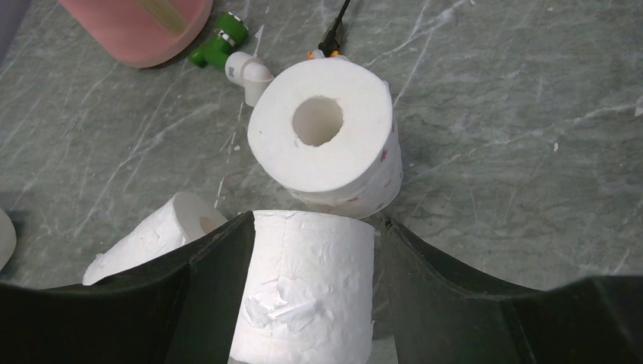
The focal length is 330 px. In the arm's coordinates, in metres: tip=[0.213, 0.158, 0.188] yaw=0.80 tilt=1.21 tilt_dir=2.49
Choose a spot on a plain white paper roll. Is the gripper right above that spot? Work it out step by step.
Plain white paper roll: pixel (186, 219)
Going straight down, the gripper lands at: (360, 247)
Error right in the picture ≈ -0.145 m
Error up in the picture ≈ 0.026 m
Picture right, in the arm's axes = (cos(yaw), sin(yaw)) = (cos(0.80), sin(0.80)) = (0.697, 0.717)
Picture up, in the arm's axes = (-sin(yaw), cos(yaw)) = (-0.717, 0.697)
Move = error right × picture right + error up × picture up = -0.145 × (0.697, 0.717) + 0.026 × (-0.717, 0.697) = (-0.120, -0.086) m
Goal = tip + move = (0.213, 0.158) + (-0.120, -0.086) = (0.093, 0.072) m
Length of the move = √((-0.120)² + (-0.086)²) = 0.148 m
Lined up (within 0.02 m)? 0.148 ≥ 0.02, so no
